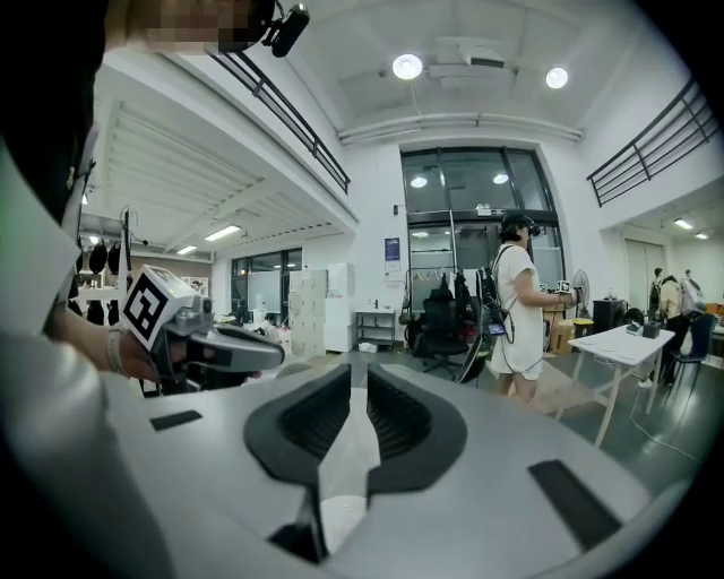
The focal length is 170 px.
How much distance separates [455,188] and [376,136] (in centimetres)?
213.3

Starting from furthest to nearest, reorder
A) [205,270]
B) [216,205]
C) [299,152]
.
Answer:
[205,270]
[216,205]
[299,152]

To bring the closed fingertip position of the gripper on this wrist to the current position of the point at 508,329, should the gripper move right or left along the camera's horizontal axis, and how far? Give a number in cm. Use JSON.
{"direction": "right", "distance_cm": 89.7}

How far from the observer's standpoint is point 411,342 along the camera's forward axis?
9.669 ft

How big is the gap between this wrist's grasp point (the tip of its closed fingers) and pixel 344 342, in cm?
321.8

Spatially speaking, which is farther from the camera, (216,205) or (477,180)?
(477,180)

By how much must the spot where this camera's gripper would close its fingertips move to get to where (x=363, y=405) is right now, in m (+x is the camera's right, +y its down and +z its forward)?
(0.019, 0.413, 0.455)

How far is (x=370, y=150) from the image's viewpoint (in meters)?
3.58

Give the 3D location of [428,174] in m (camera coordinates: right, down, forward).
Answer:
(1.546, -2.457, 3.377)

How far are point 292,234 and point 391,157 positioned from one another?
121.36 inches

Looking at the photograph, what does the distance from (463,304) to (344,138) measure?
4.46 metres

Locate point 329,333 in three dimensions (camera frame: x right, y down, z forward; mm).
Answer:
(-601, 996, 3226)

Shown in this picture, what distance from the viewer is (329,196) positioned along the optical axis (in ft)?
8.19

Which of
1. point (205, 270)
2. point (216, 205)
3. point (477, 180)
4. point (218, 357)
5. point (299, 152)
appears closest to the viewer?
point (218, 357)

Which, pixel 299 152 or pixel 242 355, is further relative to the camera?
pixel 299 152

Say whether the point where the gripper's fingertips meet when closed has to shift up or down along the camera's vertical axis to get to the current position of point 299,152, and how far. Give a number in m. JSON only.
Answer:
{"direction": "up", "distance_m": 1.546}

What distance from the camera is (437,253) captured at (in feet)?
10.86

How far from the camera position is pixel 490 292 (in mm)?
948

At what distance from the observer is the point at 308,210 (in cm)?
311.7

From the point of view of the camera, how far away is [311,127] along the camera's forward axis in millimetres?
2303

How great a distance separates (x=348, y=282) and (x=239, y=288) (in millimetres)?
3864

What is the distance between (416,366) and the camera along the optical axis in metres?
2.32

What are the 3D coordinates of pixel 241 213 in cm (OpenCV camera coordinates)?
(-231.7, -134.5, 280.1)

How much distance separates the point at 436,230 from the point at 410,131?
2302mm

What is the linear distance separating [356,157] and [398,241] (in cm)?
243.7

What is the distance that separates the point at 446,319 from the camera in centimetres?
233.8

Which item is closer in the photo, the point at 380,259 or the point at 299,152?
the point at 299,152
